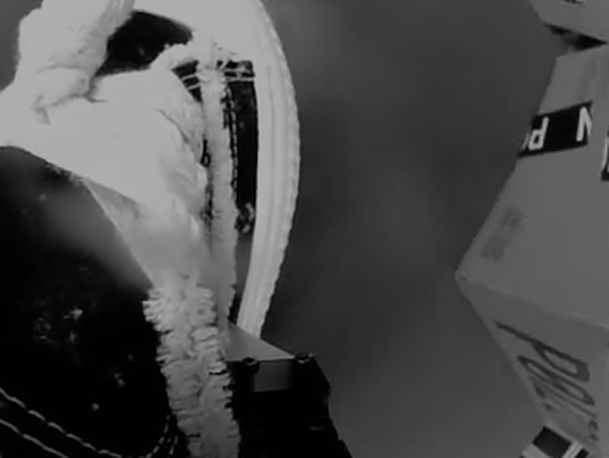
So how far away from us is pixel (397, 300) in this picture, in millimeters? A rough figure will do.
266 millimeters.
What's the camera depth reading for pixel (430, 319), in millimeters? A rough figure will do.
281 millimeters.
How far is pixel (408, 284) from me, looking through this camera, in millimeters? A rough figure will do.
268 millimeters.
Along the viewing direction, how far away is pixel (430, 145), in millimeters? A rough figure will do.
260 millimeters.
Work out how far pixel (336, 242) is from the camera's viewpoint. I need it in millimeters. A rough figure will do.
244 millimeters.
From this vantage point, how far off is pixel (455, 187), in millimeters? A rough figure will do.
272 millimeters.
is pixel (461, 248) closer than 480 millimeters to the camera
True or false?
True.
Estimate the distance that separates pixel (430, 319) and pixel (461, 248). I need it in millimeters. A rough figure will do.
61 millimeters.
